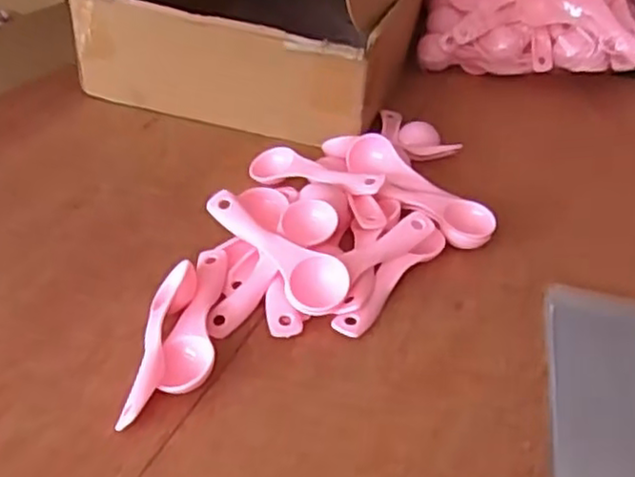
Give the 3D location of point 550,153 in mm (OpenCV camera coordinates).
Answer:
(203, -74, 613)

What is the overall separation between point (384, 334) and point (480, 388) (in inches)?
2.54

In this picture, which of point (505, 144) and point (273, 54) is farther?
point (505, 144)

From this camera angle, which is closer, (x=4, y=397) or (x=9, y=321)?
(x=4, y=397)

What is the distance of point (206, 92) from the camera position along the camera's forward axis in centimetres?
59.0

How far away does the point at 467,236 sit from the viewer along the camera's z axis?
1.573 feet

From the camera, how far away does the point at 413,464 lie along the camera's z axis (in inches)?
13.69

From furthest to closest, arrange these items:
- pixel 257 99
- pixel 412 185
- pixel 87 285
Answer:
pixel 257 99
pixel 412 185
pixel 87 285

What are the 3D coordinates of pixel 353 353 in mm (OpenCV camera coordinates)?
(21, 66, 406)

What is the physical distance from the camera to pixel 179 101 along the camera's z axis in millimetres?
602

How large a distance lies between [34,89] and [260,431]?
44.9 cm

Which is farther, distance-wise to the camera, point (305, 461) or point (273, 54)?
point (273, 54)

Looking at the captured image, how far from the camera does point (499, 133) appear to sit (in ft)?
2.106

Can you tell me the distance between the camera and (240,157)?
574mm

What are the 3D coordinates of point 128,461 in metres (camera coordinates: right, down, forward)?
(-0.092, 0.108, 0.343)

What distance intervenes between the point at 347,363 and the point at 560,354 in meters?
0.125

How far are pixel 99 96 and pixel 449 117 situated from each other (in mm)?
319

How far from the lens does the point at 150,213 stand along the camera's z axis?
1.661 ft

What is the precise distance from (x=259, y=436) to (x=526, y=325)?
178 mm

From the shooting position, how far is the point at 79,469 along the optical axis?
1.110ft

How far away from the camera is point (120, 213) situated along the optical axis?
50.2 centimetres

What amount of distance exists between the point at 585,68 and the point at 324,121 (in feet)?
0.896

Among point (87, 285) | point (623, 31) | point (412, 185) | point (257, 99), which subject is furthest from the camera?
point (623, 31)
